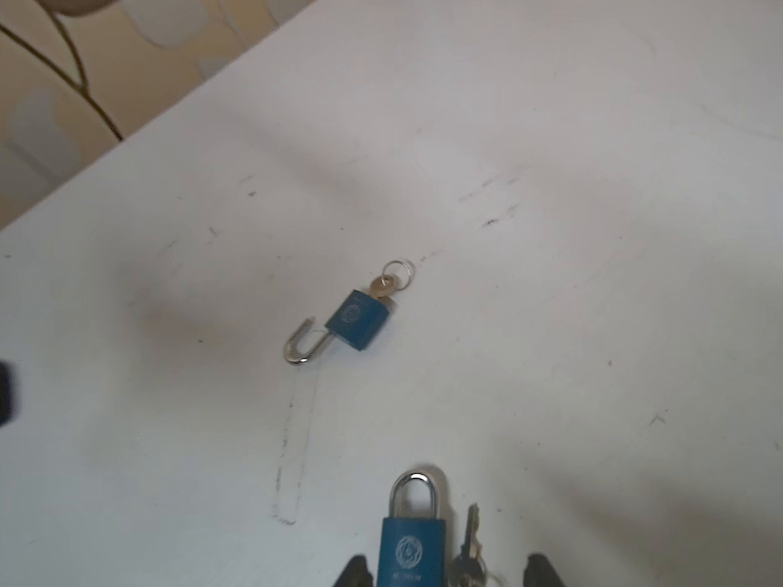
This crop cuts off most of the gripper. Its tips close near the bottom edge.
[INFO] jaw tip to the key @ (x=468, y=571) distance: 7.1 cm.
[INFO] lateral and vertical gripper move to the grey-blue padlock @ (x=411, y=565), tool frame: Left by 1.3 cm, then down by 5.2 cm.
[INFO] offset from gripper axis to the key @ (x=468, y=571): Right by 0.9 cm, then down by 5.6 cm.
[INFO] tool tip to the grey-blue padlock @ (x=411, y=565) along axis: 4.1 cm.
